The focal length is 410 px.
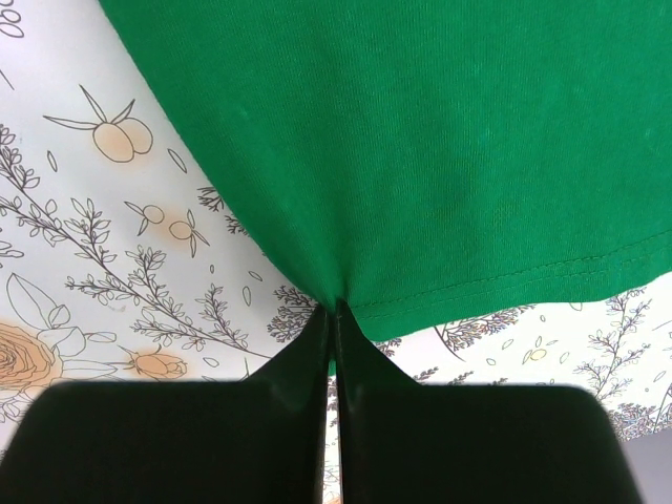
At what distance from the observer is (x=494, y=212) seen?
0.131 meters

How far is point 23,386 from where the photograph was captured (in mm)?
162

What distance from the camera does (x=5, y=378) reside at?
0.158 m

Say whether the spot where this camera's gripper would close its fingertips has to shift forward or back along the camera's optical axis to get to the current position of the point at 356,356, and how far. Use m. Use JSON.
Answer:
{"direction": "back", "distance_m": 0.057}

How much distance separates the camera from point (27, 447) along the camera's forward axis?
31 mm

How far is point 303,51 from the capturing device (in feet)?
0.325

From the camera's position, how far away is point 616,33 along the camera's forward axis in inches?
4.08

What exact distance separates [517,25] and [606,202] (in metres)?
0.068

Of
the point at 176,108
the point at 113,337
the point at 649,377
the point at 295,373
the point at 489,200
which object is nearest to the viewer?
the point at 295,373

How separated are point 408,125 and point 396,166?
0.012 meters

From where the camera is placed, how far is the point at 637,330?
17.9cm

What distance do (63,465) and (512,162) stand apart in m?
0.125

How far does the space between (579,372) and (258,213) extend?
6.72 inches

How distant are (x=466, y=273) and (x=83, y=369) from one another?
0.150 meters

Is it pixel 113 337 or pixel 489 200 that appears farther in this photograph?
pixel 113 337

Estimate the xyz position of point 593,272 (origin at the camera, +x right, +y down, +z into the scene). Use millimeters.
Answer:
(95, 6, 150)

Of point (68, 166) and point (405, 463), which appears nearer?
point (405, 463)

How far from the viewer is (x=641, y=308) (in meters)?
0.170

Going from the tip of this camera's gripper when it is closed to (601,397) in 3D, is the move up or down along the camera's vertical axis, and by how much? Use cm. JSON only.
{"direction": "down", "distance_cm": 5.4}

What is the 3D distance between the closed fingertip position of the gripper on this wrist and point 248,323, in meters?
0.032

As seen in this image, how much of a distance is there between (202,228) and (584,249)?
0.427ft

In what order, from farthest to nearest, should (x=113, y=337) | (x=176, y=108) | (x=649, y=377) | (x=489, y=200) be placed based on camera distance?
(x=649, y=377) → (x=113, y=337) → (x=489, y=200) → (x=176, y=108)

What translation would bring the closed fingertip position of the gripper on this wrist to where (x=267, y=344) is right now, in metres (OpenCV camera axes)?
(-0.026, 0.015, 0.012)

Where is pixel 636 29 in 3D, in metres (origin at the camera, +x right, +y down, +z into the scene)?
(0.076, -0.057, 0.103)

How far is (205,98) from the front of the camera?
102mm

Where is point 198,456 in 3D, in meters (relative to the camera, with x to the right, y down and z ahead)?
(-0.010, 0.015, 0.030)
